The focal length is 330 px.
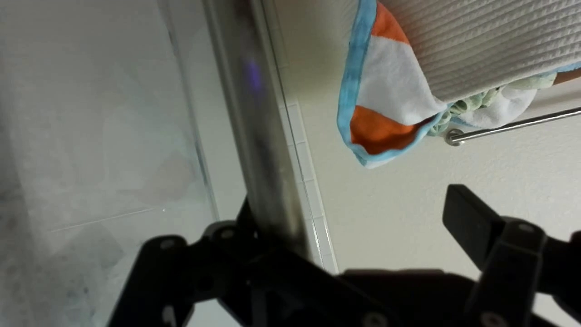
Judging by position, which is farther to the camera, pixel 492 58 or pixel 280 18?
pixel 280 18

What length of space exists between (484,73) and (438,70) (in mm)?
49

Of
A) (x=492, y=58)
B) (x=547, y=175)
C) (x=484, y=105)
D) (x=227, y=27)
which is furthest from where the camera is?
(x=547, y=175)

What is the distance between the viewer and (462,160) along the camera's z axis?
0.93 metres

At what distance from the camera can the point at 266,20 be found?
3.048ft

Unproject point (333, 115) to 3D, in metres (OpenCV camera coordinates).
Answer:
(0.115, -0.139, 0.941)

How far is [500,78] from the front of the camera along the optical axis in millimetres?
357

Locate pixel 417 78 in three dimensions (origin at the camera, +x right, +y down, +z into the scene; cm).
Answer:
(14.5, -10.0, 38.6)

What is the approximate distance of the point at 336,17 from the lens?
90.7cm

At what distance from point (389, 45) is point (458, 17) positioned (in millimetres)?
76

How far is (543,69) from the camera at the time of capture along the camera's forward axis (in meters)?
0.34

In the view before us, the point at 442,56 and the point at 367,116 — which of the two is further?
the point at 367,116

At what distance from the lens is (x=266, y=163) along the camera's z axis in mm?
118

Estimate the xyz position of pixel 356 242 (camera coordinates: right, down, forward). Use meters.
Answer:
(0.189, 0.228, 0.974)

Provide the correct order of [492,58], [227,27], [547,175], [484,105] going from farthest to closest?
[547,175], [484,105], [492,58], [227,27]

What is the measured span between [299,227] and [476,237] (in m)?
0.07

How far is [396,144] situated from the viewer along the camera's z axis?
1.447 ft

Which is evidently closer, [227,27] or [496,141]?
[227,27]

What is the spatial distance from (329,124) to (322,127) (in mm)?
21

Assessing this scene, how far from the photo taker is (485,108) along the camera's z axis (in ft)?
1.92

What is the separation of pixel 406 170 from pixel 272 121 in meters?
0.89

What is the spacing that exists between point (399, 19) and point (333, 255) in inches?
28.57

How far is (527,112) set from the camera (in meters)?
0.87
